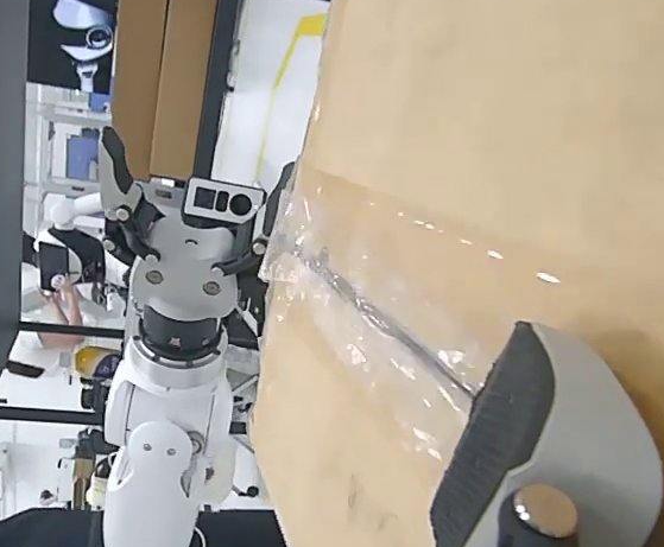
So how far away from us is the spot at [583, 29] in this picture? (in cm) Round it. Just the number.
12
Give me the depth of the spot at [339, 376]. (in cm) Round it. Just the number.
22
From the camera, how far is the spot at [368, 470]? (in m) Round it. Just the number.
0.19
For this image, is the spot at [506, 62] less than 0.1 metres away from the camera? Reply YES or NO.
NO
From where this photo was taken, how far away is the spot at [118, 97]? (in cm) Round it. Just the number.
77
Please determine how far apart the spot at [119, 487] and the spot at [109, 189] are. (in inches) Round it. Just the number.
10
